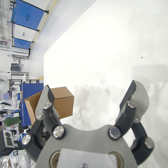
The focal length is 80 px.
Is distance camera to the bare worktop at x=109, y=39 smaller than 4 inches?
no
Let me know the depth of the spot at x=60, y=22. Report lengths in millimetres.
2146 millimetres
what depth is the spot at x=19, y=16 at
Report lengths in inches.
117.5 inches
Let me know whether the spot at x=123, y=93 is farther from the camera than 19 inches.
no
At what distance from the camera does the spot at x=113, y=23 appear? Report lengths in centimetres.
22.1 centimetres
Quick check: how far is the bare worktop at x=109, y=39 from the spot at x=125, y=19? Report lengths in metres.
0.064 metres
